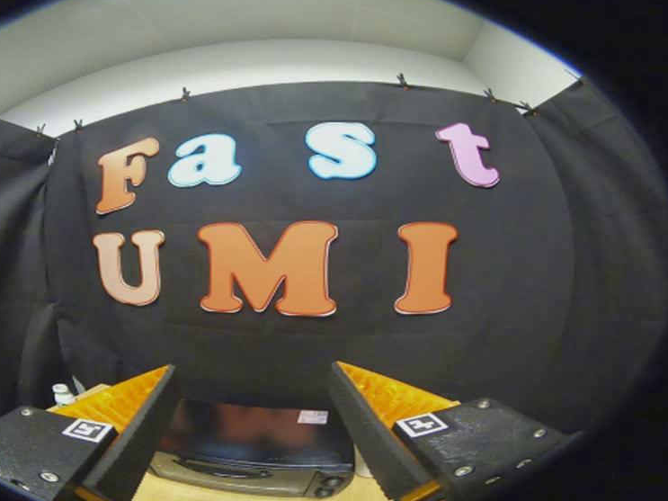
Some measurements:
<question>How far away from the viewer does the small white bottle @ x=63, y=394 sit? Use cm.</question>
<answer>38.6 centimetres</answer>
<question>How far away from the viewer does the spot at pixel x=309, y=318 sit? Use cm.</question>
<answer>77.0 centimetres</answer>
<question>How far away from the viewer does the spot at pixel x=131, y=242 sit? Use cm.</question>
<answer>76.2 centimetres</answer>
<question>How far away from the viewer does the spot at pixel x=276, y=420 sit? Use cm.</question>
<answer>50.0 centimetres</answer>
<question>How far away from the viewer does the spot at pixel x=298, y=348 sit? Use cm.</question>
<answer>76.8 centimetres</answer>
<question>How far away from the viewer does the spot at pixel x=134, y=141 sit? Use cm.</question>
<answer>76.8 centimetres</answer>
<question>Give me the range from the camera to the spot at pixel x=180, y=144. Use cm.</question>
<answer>77.1 centimetres</answer>
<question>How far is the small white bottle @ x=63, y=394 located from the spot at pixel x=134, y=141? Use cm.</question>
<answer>92.9 centimetres</answer>
